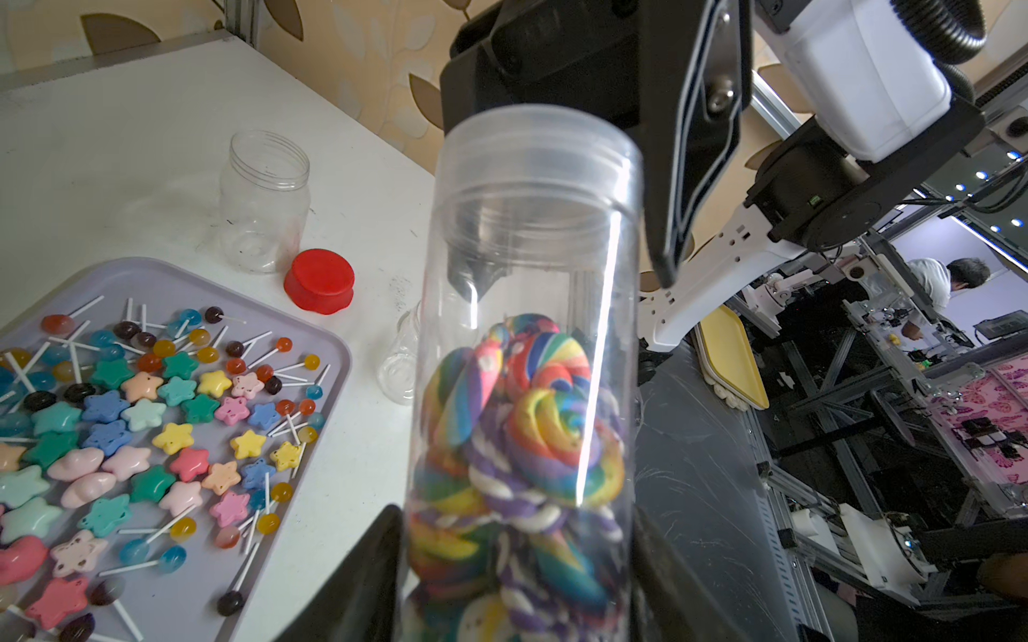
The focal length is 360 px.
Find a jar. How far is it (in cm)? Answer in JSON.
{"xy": [265, 195], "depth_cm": 32.7}
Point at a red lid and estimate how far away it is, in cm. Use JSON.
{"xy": [319, 279], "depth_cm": 40.3}
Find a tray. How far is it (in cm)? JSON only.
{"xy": [169, 603], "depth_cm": 24.1}
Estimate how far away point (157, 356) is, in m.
0.303
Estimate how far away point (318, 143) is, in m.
0.562
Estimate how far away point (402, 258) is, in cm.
52.8
